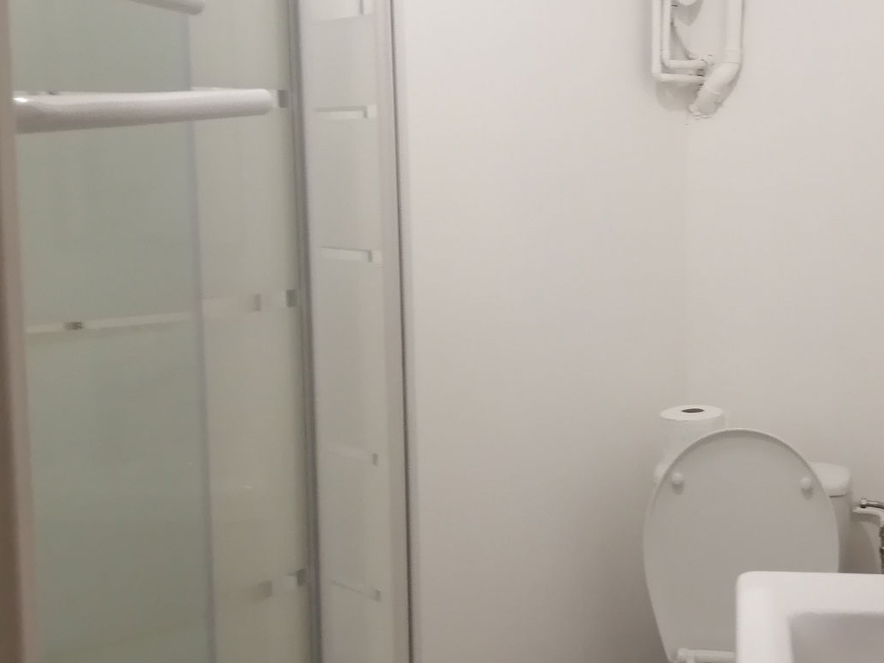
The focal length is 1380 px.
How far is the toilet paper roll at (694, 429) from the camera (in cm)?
254.1
